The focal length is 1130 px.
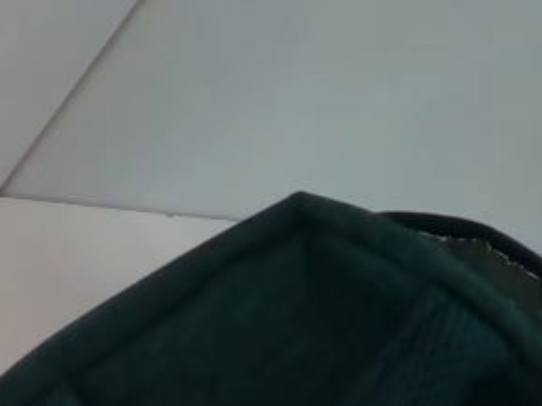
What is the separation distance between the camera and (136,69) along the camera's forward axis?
46.1 cm

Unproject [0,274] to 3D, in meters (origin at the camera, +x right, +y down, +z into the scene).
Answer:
(-0.102, 0.027, 0.447)

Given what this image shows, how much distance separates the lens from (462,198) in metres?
0.72

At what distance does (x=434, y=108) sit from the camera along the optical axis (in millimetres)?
612

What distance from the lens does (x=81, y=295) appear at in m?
0.47

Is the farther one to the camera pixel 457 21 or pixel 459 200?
pixel 459 200

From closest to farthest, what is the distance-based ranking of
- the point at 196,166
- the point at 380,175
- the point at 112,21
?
the point at 112,21 → the point at 196,166 → the point at 380,175

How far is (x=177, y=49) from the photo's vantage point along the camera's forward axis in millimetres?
464

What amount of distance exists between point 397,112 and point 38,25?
0.772 feet

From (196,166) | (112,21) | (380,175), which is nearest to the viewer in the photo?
(112,21)

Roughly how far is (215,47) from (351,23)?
0.07m

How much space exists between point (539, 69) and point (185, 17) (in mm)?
267

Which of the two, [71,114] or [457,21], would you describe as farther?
[457,21]

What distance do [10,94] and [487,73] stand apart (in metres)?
0.28

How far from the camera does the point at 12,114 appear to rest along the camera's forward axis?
0.44 meters

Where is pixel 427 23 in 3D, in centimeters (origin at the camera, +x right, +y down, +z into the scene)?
(7.6, -8.8, 54.4)

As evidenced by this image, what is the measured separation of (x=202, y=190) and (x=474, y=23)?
161mm

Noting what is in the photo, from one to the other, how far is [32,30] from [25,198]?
0.319ft

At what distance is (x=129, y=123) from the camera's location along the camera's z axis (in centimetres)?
48.5

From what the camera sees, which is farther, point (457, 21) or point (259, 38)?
point (457, 21)

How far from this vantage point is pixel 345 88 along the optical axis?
21.69 inches

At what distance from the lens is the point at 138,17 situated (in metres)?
0.44

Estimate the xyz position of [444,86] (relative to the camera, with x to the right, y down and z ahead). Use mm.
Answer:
(92, -62, 599)
